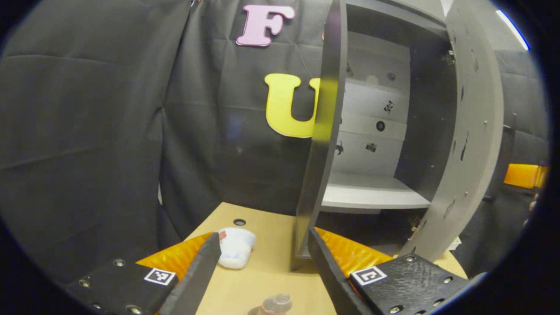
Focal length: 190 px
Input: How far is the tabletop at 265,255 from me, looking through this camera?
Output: 62.7 centimeters
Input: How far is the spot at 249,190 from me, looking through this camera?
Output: 93.5 centimeters
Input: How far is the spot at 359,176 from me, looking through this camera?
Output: 64.9 centimeters
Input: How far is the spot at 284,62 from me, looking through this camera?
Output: 79.0 centimeters
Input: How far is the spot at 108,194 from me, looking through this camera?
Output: 52.7 centimeters
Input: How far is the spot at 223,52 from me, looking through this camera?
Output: 78.1 centimeters
